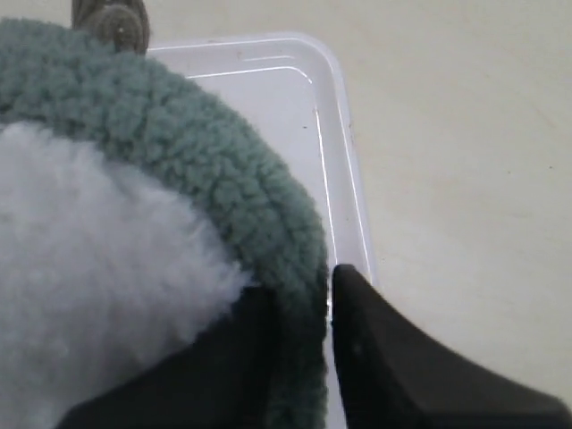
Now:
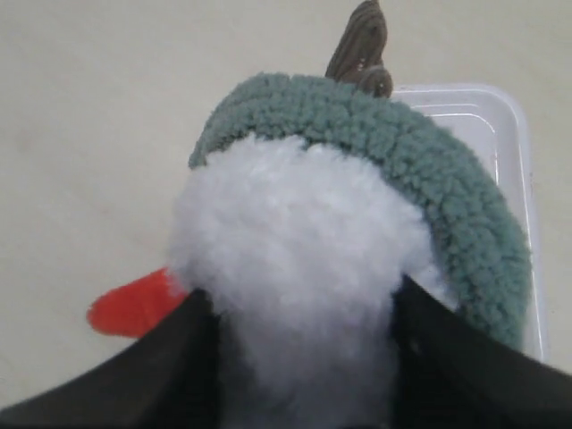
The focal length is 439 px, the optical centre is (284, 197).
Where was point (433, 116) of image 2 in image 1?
[249, 71]
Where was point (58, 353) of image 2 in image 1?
out of view
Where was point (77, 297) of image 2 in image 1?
out of view
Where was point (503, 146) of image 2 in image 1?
[322, 97]
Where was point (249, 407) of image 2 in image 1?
out of view
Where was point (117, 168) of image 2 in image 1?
out of view
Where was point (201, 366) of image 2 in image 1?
on the gripper
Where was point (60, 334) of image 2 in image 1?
out of view
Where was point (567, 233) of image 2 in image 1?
[387, 179]
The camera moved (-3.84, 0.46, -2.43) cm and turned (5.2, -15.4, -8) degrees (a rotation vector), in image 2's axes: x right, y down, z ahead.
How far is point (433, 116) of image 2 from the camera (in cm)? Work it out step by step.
Match in image 1: (249, 71)
Lens distortion: small
Without the rotation = (249, 71) rotated by (-5.2, 15.4, 8) degrees = (383, 116)
Disparity in x = 383 - 433 = -50 px
Pixels from centre = 383 - 284 = 99 px
Depth = (focal length * move right - pixels from centre * move ahead) / disparity = (439 * (-3.84) - 99 * (-2.43)) / (-50) = (-1685.76 - (-240.57)) / (-50) = -1445.19 / (-50) = 28.9 cm
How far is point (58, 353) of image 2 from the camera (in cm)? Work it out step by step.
Match in image 1: out of view, so can't triangulate
Estimated depth ~ 28.9 cm
